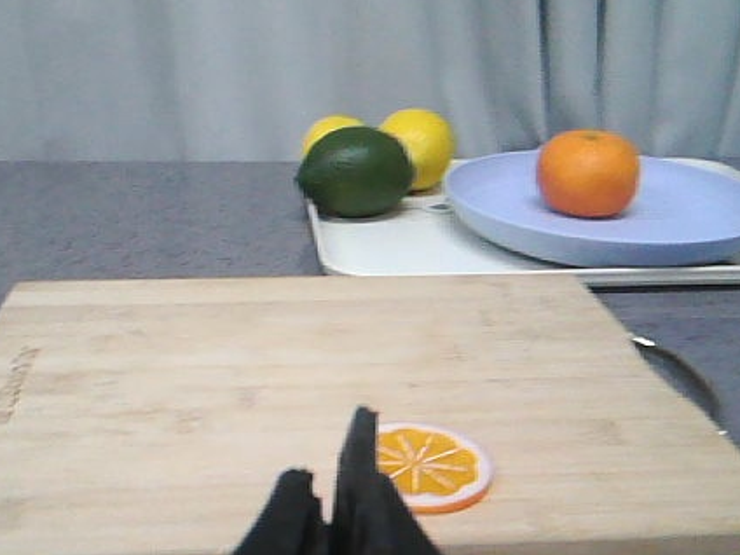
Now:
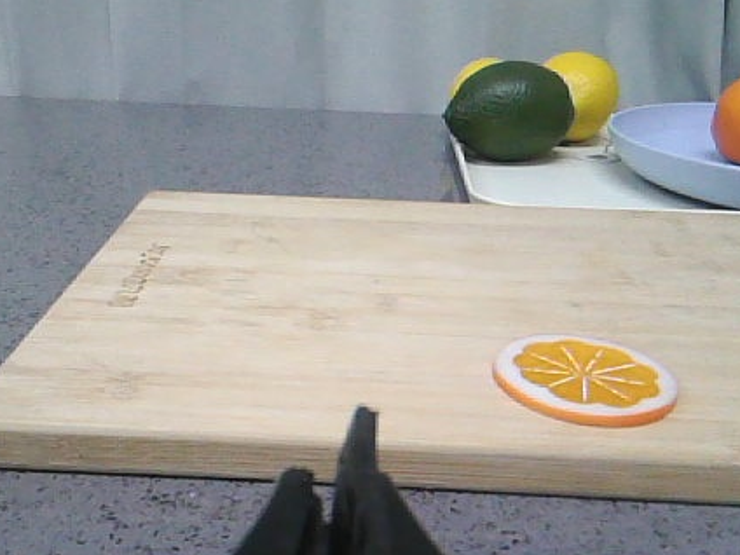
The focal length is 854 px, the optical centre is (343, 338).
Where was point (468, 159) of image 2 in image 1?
[323, 218]
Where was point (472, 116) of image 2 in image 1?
[321, 180]
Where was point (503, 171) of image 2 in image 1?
[354, 232]
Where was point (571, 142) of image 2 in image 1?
[417, 191]
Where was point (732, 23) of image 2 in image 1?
[552, 73]
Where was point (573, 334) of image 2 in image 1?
[408, 419]
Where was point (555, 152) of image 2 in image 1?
[403, 204]
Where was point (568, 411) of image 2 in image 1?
hidden
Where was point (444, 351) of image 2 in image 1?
[298, 446]
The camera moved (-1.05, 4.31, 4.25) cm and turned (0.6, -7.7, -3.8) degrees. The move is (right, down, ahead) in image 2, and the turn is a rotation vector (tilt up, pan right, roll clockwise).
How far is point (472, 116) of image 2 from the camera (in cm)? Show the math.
Match in image 1: (321, 180)
Lens distortion: small
Corrected for the turn = (321, 180) rotated by (-0.6, 7.7, 3.8) degrees = (446, 191)
Shift in y = 191 − 116 = 75 px
Pixels from centre = 191 − 338 = -147 px
Depth = (focal length × move down − pixels from centre × move ahead) / shift = (854 × 4.31 − (-147) × 4.25) / 75 = (3680.74 − (-624.75)) / 75 = 4305.49 / 75 = 57.4 cm
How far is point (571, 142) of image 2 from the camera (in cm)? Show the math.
Match in image 1: (417, 191)
Lens distortion: small
Corrected for the turn = (417, 191) rotated by (-0.6, 7.7, 3.8) degrees = (544, 206)
Shift in y = 206 − 142 = 64 px
Pixels from centre = 206 − 338 = -132 px
Depth = (focal length × move down − pixels from centre × move ahead) / shift = (854 × 4.31 − (-132) × 4.25) / 64 = (3680.74 − (-561)) / 64 = 4241.74 / 64 = 66.3 cm
